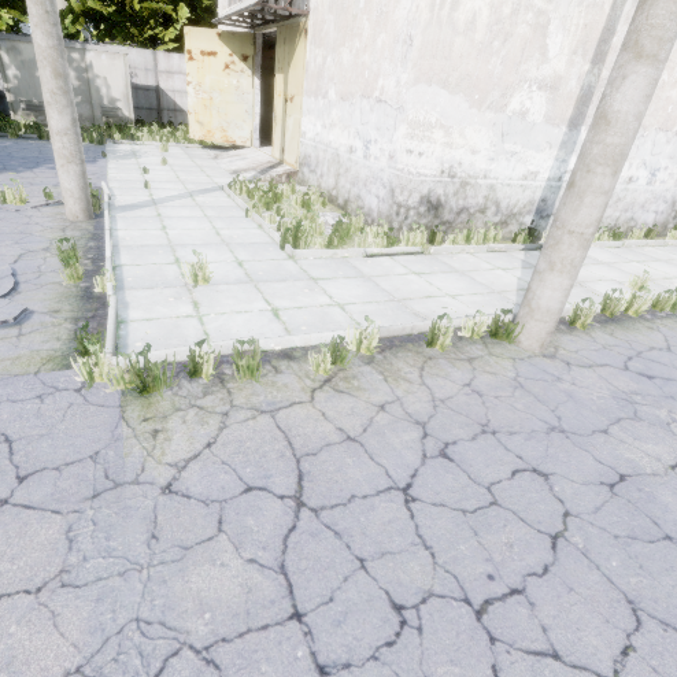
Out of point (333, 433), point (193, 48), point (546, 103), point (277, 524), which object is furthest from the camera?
point (193, 48)

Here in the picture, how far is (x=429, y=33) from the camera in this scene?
27.4 feet

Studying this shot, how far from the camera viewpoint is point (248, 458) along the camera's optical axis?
350 centimetres

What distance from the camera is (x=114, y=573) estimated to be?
8.17 feet

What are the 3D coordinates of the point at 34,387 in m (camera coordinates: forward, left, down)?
(3.93, 2.86, 0.47)

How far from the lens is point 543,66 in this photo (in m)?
9.22

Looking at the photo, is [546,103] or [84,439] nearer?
[84,439]

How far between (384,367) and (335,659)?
3.16 meters

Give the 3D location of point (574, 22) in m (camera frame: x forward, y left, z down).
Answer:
(9.07, -4.44, -5.93)

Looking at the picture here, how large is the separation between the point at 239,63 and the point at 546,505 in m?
19.3

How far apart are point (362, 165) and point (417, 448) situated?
28.3 ft

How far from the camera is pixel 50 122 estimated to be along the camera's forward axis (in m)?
7.83

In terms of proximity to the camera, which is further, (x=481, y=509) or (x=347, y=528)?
(x=481, y=509)

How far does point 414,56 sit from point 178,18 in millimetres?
23418

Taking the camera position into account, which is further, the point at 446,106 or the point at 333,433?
the point at 446,106

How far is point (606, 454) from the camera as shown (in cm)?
418

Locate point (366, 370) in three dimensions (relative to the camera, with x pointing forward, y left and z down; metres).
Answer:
(4.95, -0.30, 0.38)

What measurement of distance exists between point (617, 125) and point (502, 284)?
361cm

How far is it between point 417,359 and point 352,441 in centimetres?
180

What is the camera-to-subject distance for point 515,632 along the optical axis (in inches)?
100

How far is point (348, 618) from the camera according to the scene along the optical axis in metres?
2.47

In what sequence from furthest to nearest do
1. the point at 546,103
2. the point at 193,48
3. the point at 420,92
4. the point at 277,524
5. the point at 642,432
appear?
the point at 193,48 > the point at 546,103 > the point at 420,92 > the point at 642,432 > the point at 277,524

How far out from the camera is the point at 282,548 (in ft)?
9.22
